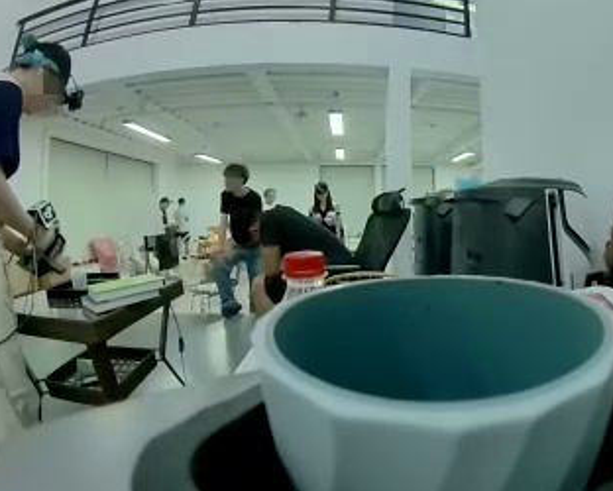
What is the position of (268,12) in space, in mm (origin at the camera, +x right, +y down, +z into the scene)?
(-601, -2421, 2811)

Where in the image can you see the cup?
[439, 401]

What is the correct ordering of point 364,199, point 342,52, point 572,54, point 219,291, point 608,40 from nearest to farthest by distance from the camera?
point 608,40
point 572,54
point 342,52
point 219,291
point 364,199

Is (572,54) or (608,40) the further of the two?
(572,54)

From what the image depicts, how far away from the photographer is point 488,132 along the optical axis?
226.1 cm

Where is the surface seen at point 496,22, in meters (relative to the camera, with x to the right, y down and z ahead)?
(1.563, -2.113, 1.904)

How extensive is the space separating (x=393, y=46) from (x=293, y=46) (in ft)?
3.236

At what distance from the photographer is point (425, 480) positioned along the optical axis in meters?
0.059

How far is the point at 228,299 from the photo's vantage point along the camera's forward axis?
3.083 m

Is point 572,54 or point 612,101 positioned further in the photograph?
point 572,54

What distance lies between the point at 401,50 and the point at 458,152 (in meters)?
2.924

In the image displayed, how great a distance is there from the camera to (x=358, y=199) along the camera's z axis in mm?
5963

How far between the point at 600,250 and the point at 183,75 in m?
3.887

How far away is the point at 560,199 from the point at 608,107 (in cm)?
65.4

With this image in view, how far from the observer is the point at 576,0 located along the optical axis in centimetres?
92.8

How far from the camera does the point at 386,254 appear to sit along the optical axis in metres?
1.684

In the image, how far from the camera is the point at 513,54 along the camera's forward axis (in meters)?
1.704

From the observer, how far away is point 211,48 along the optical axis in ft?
9.127
